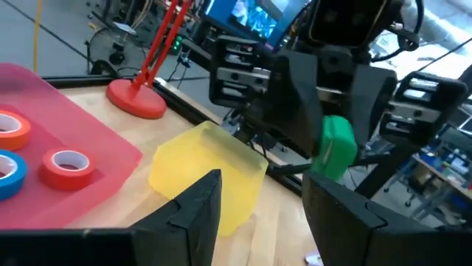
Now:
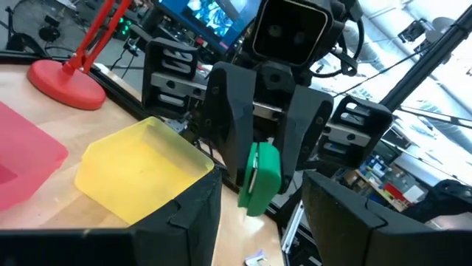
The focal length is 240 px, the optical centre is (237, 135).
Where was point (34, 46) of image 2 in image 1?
[109, 69]
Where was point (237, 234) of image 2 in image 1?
[295, 231]
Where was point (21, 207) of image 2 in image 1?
[112, 200]
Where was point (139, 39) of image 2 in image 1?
[190, 51]
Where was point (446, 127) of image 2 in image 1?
out of view
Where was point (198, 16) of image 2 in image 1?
[242, 22]
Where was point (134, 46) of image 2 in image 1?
[186, 59]
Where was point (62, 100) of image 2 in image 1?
[133, 111]
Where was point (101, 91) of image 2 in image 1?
[162, 102]
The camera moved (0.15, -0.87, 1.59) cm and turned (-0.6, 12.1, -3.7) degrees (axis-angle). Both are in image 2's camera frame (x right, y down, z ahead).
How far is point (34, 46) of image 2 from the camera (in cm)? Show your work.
In image 1: (109, 69)
Lens distortion: small
Without the rotation = (109, 69) rotated by (0.6, -12.1, 3.7) degrees = (40, 45)
Parallax in x = 40 - 34 = 6 px, too small to triangulate
Depth ≈ 53.5 cm
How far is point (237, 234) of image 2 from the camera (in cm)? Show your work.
In image 1: (295, 231)
Lens distortion: small
Without the rotation = (295, 231) rotated by (0.6, -12.1, 3.7) degrees = (237, 228)
Parallax in y = 228 - 234 = -6 px, too small to triangulate
Depth ≈ 53.1 cm
